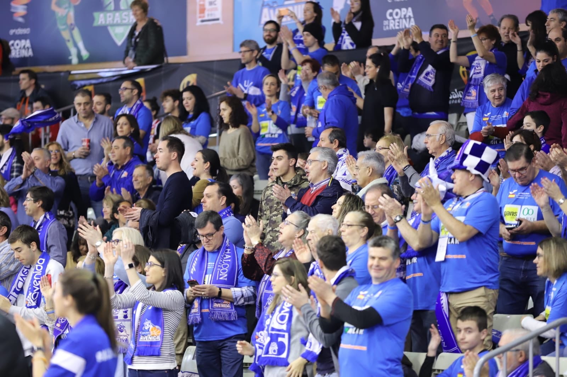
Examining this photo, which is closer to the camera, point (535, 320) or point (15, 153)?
point (535, 320)

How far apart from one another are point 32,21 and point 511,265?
19.0m

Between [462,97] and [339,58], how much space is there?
3.20 m

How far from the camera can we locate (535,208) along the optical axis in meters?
13.1

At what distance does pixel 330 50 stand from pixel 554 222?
12.1 m

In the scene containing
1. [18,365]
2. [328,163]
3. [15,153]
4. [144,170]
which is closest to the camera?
[18,365]

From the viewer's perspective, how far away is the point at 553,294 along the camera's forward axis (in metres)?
11.4

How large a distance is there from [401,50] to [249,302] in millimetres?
8111

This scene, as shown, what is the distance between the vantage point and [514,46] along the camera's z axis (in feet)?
63.0

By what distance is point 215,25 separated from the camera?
2789cm

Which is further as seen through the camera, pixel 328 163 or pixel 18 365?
pixel 328 163

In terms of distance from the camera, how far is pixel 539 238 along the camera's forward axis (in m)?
13.0

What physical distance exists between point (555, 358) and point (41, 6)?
21.8 meters

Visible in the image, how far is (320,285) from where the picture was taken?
9.46 m

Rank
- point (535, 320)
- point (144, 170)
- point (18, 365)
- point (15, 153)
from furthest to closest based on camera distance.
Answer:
point (15, 153) → point (144, 170) → point (535, 320) → point (18, 365)

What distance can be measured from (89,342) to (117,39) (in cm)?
2200

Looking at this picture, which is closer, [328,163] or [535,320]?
[535,320]

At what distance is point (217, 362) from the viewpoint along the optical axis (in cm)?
1285

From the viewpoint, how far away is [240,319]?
13.0m

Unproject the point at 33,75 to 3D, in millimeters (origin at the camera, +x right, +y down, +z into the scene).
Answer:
(-3881, -1760, 26125)

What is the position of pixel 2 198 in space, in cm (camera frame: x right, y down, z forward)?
(-309, 11, 1848)

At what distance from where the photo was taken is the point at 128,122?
20297mm

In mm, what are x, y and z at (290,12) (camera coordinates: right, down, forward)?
(91, -2324, 22156)
